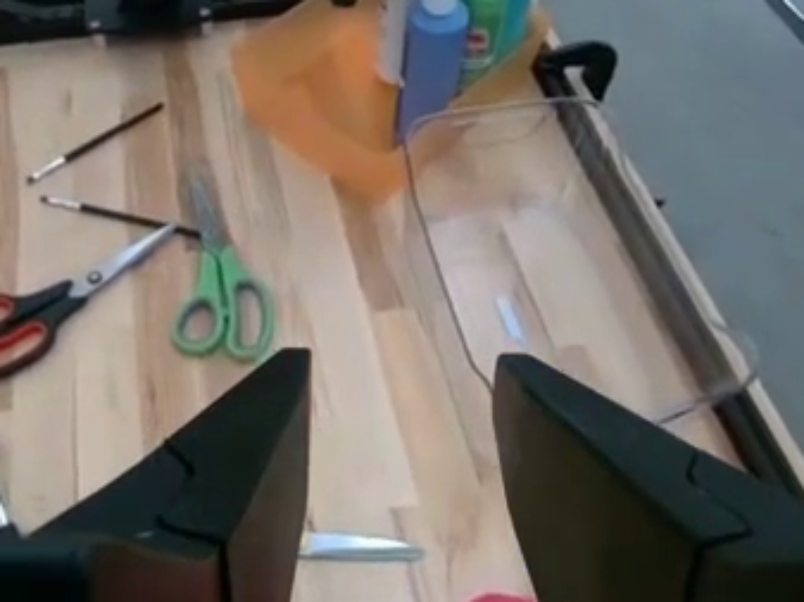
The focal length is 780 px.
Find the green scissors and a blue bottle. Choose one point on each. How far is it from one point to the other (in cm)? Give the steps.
Green scissors: at (229, 291), depth ≈ 59.9 cm
Blue bottle: at (441, 20), depth ≈ 59.4 cm
Difference across the image ≈ 26.5 cm
Depth difference = 59.9 - 59.4 = 0.5 cm
Distance = √(difference across the image² + depth difference²) = √(26.5² + 0.5²) = 26.5 cm
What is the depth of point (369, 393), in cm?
55.9
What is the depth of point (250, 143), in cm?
70.5
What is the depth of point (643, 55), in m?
2.161
